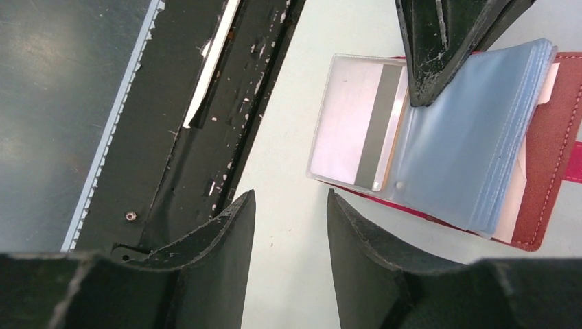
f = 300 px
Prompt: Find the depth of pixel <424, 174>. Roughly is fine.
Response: 17 centimetres

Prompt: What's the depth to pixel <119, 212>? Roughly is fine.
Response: 29 centimetres

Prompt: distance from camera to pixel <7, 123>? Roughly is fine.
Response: 28 centimetres

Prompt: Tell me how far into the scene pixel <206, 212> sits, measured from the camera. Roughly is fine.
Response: 31 centimetres

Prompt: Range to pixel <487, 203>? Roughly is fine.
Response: 14 centimetres

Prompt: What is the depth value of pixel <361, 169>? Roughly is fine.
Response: 21 centimetres

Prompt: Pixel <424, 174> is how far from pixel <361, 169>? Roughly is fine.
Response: 4 centimetres

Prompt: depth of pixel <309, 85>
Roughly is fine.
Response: 32 centimetres

